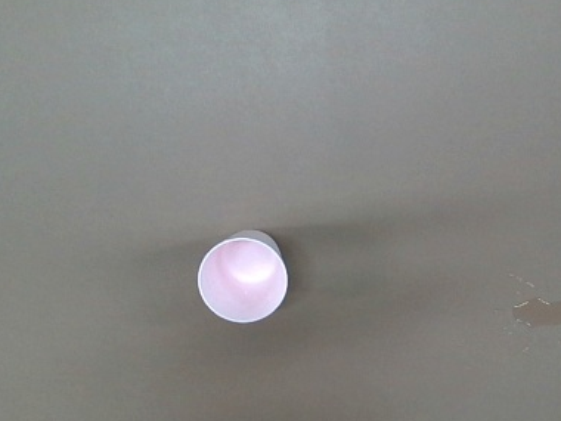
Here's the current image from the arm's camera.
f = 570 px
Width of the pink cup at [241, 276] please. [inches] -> 3.3 inches.
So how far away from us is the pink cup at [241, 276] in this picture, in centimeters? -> 56.1 centimeters.
